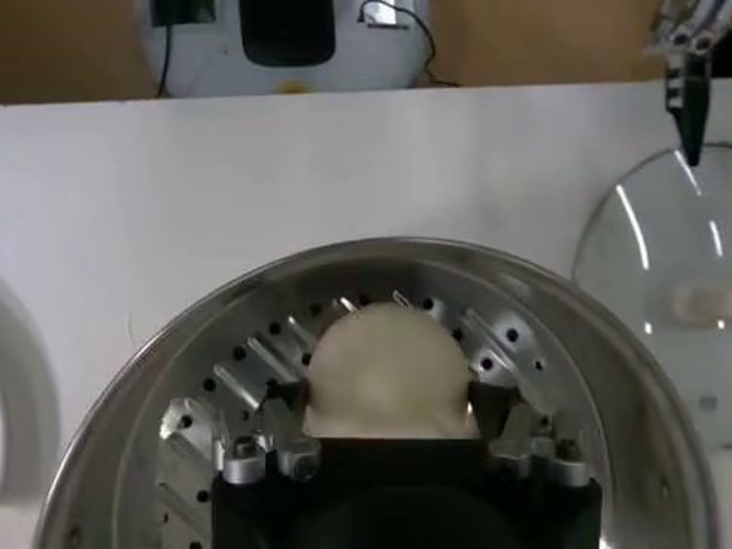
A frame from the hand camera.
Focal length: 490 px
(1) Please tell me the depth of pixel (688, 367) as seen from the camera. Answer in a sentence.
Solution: Seen from the camera, pixel (688, 367) lies at a depth of 44.9 cm.
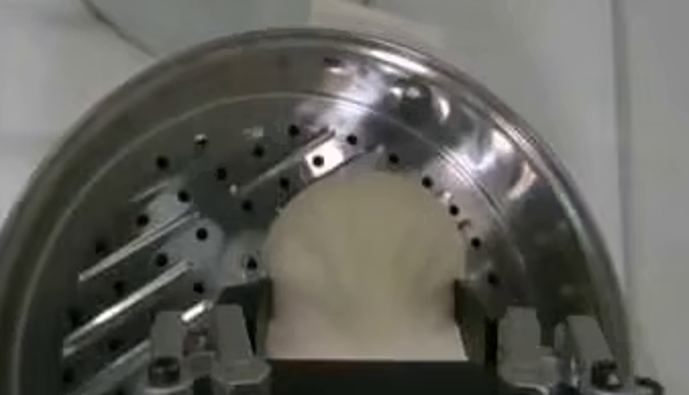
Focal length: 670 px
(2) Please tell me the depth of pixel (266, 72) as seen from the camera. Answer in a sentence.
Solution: Seen from the camera, pixel (266, 72) lies at a depth of 34.5 cm.
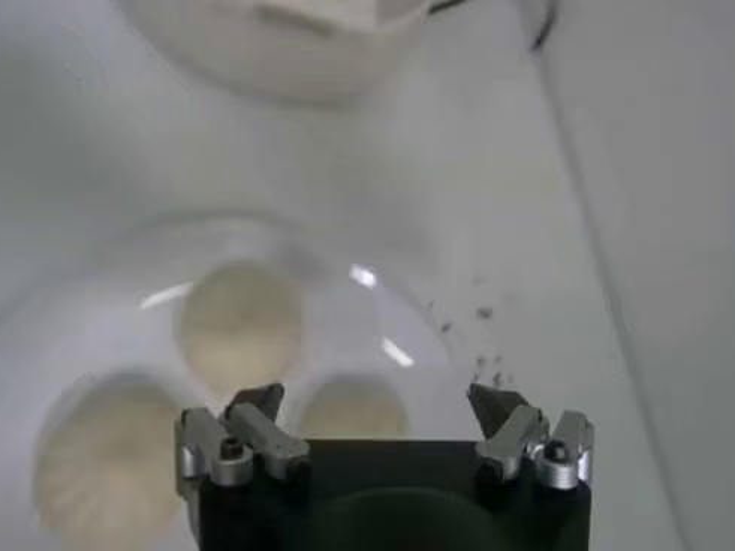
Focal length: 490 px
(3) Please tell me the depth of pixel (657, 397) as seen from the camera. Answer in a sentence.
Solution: Seen from the camera, pixel (657, 397) lies at a depth of 41.3 cm.
